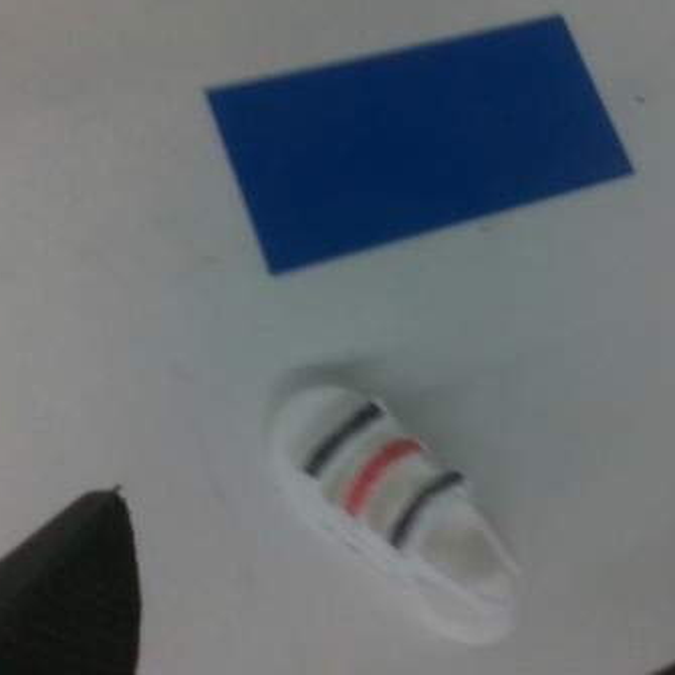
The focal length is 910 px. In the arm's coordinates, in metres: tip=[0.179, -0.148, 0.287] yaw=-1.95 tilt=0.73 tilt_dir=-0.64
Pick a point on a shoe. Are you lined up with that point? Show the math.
Shoe: at (391, 504)
Spot straight below the gripper: (260, 593)
Error right in the image ≈ 0.046 m
Error up in the image ≈ 0.029 m
Image right, in the arm's axes = (cos(yaw), sin(yaw)) = (cos(-1.95), sin(-1.95)) = (-0.370, -0.929)
Image up, in the arm's axes = (-sin(yaw), cos(yaw)) = (0.929, -0.370)
Move = error right × image right + error up × image up = 0.046 × (-0.370, -0.929) + 0.029 × (0.929, -0.370) = (0.010, -0.053) m
New position = tip + move = (0.179, -0.148) + (0.010, -0.053) = (0.189, -0.201) m
Length of the move = √(0.010² + (-0.053)²) = 0.054 m
Lined up (within 0.02 m)? 0.054 ≥ 0.02, so no
